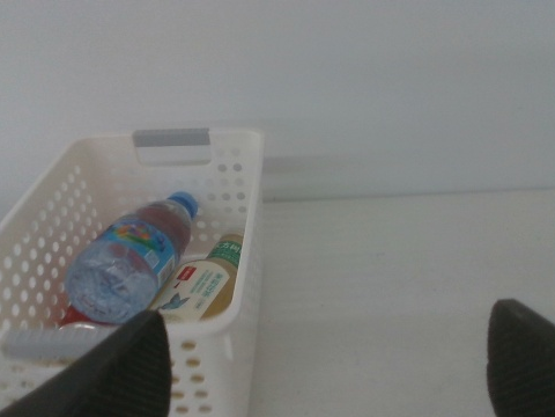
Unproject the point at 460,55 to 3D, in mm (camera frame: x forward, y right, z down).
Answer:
(551, 196, -165)

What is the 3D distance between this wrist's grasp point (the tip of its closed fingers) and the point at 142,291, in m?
0.305

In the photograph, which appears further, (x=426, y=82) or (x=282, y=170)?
(x=282, y=170)

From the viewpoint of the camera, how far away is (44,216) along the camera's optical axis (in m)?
0.437

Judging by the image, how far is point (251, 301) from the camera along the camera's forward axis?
402 millimetres

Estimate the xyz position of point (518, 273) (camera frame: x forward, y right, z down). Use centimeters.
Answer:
(50.8, 24.1, 6.5)

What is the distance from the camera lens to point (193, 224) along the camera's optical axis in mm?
550

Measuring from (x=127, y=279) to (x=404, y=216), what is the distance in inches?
13.38

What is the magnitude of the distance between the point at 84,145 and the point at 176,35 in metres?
0.146

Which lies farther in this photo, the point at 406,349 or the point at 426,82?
the point at 426,82

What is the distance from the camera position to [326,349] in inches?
17.85

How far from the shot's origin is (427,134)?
606mm

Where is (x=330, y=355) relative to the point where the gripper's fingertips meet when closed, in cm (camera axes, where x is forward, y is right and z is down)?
(32.9, 3.2, 9.6)

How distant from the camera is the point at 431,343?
0.446m

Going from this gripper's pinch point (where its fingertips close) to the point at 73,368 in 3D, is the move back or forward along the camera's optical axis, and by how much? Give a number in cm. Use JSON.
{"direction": "back", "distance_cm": 2.6}

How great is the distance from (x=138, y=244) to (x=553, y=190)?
0.496 metres

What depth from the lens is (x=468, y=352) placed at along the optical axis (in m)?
0.433

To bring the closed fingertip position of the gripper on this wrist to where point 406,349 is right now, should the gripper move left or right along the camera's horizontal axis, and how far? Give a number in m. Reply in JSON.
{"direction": "right", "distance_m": 0.098}

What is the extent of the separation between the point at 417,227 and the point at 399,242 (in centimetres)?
3.8

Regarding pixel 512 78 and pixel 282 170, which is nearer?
pixel 512 78

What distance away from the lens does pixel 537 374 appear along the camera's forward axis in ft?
0.304

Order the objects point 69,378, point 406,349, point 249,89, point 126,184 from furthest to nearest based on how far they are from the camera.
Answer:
point 249,89
point 126,184
point 406,349
point 69,378

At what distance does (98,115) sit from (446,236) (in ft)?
1.340

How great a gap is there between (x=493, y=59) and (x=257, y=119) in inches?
10.50

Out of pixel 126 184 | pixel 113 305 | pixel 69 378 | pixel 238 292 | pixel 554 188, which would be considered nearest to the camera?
pixel 69 378

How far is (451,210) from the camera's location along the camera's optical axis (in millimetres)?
609

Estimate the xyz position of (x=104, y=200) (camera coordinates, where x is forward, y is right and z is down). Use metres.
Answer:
(0.538, -0.171, -0.007)
